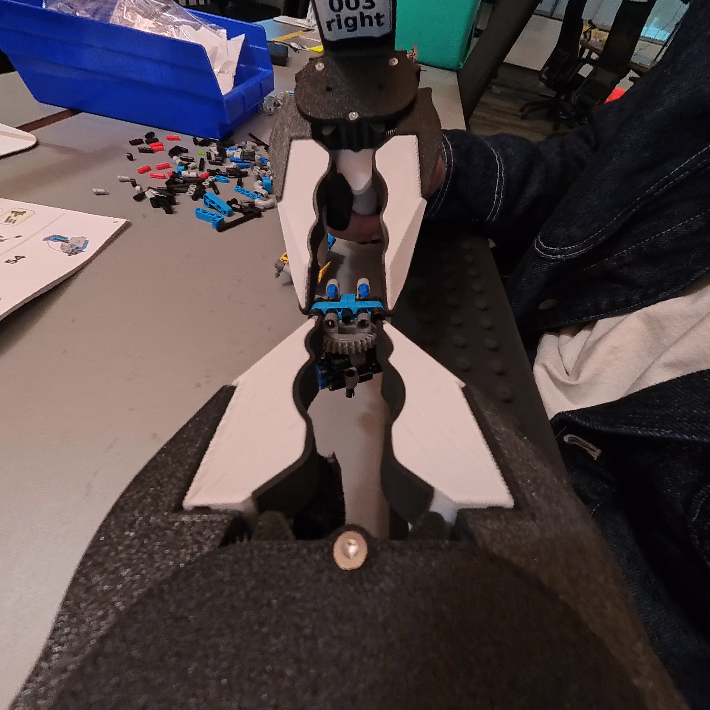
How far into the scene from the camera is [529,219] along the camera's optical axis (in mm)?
318

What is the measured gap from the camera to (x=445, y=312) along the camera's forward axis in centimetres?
24.7

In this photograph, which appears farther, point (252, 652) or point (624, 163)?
point (624, 163)

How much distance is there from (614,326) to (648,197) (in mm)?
93

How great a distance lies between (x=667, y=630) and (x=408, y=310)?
253 millimetres

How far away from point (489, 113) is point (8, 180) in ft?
14.40

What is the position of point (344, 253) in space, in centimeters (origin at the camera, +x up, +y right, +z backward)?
(10.6, -1.0, -31.7)

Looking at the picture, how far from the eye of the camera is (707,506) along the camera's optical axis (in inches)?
5.55

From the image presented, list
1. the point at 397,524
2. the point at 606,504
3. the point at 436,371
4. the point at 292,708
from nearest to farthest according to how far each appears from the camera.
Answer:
1. the point at 292,708
2. the point at 436,371
3. the point at 397,524
4. the point at 606,504

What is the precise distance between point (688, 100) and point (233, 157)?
43.7cm

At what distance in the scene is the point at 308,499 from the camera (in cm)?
7.6

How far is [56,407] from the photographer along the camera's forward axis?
181mm

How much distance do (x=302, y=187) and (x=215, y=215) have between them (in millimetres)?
185

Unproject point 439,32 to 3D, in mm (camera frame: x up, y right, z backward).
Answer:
(1061, 280, -995)

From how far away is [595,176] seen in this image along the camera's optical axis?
8.91 inches

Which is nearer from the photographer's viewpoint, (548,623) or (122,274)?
(548,623)

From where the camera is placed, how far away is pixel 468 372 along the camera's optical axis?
212mm

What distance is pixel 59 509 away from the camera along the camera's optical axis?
0.501 ft

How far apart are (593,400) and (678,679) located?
0.17 metres

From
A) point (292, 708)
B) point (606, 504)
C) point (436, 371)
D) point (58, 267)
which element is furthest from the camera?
point (58, 267)

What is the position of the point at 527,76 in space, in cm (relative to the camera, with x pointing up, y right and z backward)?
(393.0, 243.6, -427.4)

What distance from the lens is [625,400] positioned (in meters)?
0.17

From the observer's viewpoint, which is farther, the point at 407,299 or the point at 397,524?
the point at 407,299
